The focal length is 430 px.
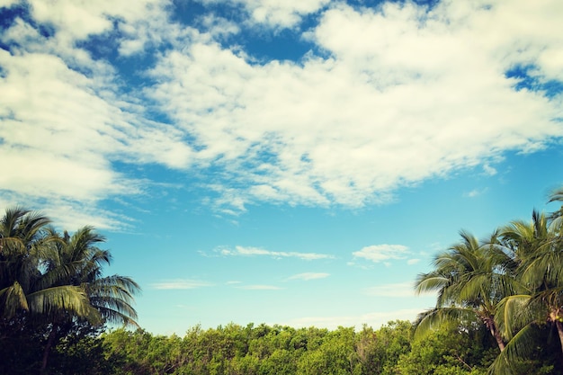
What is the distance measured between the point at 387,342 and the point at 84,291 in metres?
21.4

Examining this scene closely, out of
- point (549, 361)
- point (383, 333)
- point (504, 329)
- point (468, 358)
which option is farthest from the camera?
point (383, 333)

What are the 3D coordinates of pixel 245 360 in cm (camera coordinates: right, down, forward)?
(-252, 1194, 2997)

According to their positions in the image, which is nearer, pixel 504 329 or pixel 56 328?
pixel 504 329

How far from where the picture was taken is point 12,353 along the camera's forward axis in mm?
13406

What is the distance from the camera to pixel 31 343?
46.8ft

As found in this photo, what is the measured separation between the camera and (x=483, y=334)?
18.0 metres

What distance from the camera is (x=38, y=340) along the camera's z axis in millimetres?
15047

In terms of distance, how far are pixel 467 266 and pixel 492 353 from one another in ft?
12.5

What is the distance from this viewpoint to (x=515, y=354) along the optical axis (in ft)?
42.2

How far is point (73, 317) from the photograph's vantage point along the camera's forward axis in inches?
655

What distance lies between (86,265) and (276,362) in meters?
17.1

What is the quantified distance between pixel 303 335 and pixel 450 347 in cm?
2028

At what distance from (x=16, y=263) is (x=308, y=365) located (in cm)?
1849

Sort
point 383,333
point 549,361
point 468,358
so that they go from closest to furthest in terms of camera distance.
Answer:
point 549,361 → point 468,358 → point 383,333

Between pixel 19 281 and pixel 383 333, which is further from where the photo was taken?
pixel 383 333

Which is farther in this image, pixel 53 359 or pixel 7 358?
pixel 53 359

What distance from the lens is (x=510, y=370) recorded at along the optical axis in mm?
13484

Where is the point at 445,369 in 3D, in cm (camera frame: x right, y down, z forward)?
(652, 722, 1722)

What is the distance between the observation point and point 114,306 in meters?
17.0

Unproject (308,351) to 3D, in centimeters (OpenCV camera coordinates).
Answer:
(197, 1173, 3105)

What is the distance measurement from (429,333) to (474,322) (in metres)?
1.94

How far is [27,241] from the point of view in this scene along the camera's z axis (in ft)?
45.2
